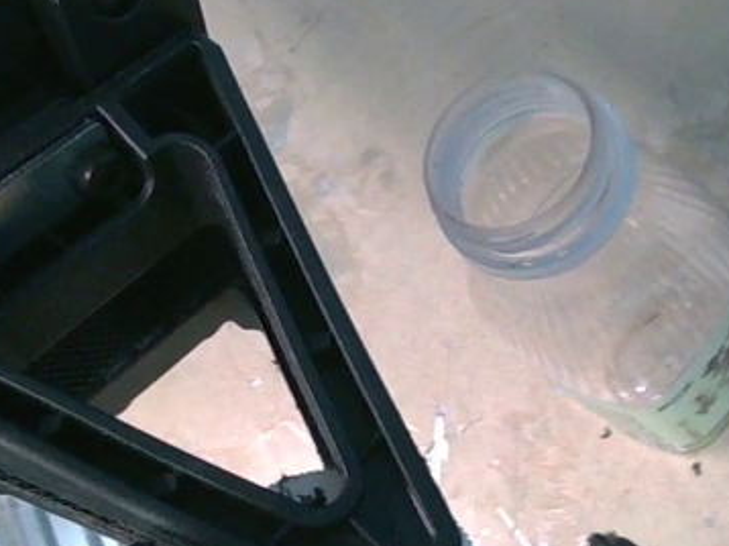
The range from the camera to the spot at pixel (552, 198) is 0.15 meters.
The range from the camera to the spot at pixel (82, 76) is 0.10 meters.
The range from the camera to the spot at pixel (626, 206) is 0.15 meters.
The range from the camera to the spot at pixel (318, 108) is 0.46 meters.
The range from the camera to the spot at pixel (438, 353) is 0.37 meters.
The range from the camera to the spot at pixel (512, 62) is 0.40 meters.
